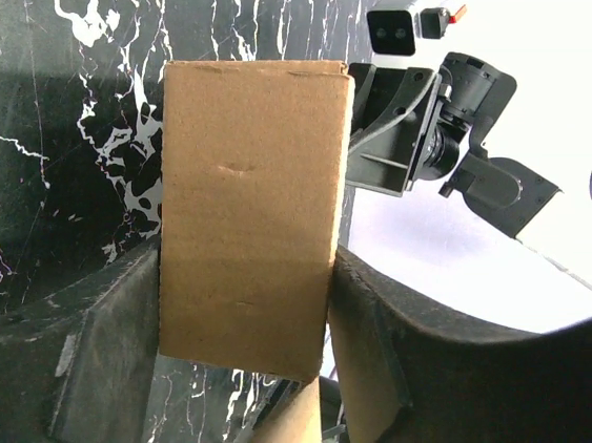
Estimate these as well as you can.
How broad is the thin cardboard at x=257, y=139?
A) 5cm
B) 3cm
C) 8cm
Answer:
A
What size is the thin cardboard at x=257, y=139 along its longest edge?
A) 9cm
B) 5cm
Answer:
A
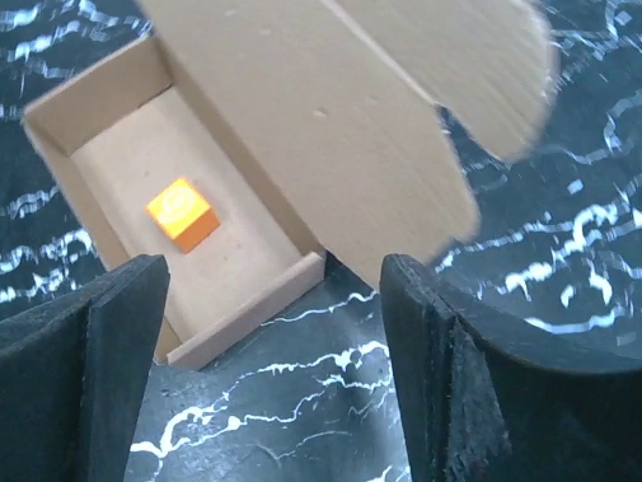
How broad is the orange block at x=182, y=211?
A) 5cm
B) 8cm
C) 4cm
D) 2cm
Answer:
C
